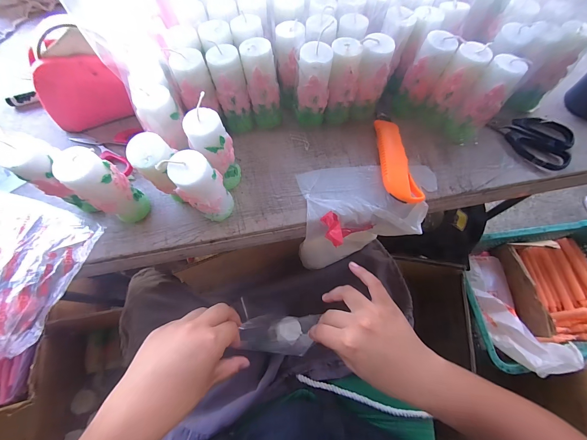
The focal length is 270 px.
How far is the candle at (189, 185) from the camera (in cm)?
30.2
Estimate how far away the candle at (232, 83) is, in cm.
35.1
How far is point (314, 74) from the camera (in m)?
0.33
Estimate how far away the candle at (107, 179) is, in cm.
29.7
